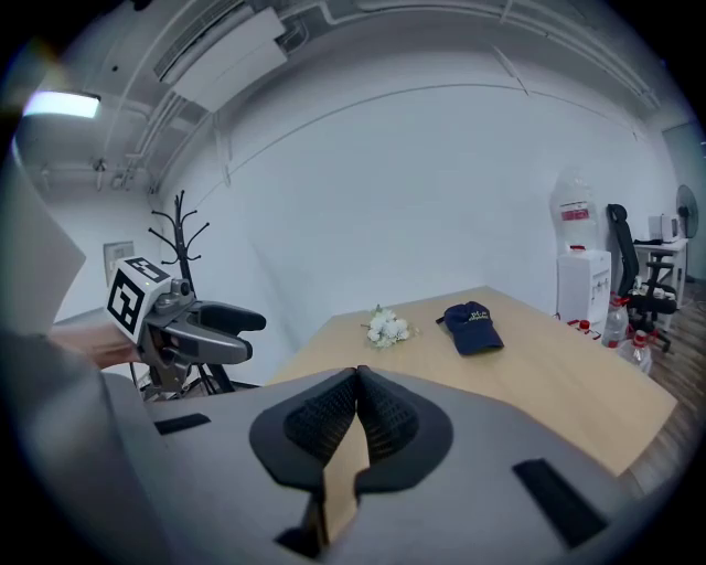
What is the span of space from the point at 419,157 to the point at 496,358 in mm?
1110

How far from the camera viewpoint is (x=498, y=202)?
0.797 m

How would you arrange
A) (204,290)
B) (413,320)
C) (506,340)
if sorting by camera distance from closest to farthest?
(506,340), (413,320), (204,290)

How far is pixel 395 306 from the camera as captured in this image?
104.9cm

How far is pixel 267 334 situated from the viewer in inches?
54.50

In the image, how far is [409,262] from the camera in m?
1.003

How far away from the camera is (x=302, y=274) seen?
118.1 cm

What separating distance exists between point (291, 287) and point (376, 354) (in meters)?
0.896

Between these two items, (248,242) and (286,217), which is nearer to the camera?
(286,217)

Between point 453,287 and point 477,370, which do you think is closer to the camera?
point 477,370

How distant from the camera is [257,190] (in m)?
1.131

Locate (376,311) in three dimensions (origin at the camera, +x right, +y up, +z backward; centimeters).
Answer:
(7.7, -9.8, -63.2)

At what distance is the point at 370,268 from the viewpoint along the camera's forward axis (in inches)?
41.98

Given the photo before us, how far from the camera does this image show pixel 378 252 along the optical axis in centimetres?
103.3

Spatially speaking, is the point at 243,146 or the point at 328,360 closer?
the point at 328,360

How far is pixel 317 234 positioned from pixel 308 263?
211mm

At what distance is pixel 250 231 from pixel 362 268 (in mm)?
981

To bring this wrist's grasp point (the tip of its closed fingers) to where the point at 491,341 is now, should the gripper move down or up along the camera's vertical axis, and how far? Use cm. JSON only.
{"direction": "down", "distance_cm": 9.7}

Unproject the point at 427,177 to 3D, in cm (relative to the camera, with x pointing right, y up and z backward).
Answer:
(43.1, 66.3, -87.0)

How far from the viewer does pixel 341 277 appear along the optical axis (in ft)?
3.681

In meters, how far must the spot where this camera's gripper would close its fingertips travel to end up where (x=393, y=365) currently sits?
0.439

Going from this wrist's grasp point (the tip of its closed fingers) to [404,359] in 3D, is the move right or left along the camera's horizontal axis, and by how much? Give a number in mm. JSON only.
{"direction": "right", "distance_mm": 159}

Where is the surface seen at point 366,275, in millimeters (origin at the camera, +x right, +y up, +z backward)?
(66, 69, -1080)

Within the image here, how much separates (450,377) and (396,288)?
2.396ft

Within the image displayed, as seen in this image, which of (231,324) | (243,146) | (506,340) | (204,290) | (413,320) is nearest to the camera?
(231,324)

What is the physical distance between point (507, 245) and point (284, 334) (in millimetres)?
1791

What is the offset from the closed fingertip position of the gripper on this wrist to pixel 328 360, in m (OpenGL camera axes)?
(-0.102, -0.233, -0.504)
